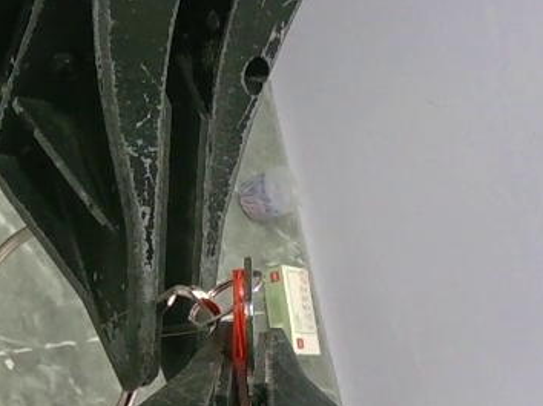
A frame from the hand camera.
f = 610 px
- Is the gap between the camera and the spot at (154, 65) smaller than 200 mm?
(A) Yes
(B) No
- A
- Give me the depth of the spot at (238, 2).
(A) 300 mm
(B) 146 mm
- B
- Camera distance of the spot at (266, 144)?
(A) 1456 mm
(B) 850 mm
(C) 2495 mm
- B
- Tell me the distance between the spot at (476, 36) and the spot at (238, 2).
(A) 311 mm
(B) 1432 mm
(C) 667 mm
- C
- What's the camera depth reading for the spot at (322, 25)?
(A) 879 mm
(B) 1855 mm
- A
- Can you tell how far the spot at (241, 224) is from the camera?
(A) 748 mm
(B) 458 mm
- A
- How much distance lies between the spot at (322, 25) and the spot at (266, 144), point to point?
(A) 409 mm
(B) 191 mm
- B
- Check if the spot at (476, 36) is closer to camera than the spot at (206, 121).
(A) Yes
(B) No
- B
